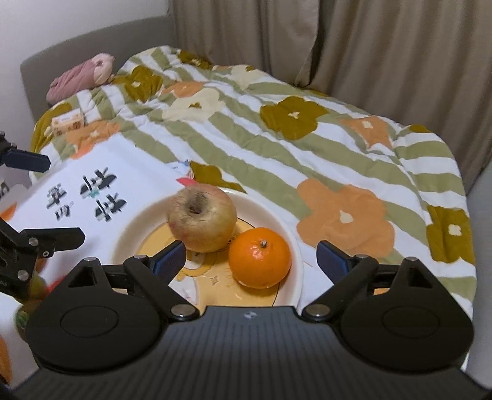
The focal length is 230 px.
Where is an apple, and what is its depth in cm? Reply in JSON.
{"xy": [202, 215], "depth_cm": 21.3}
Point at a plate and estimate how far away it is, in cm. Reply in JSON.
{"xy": [205, 281], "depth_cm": 22.2}
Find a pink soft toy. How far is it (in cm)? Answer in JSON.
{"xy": [91, 74], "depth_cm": 80.6}
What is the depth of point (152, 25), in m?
1.15
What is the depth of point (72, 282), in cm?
6.2
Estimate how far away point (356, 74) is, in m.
0.94
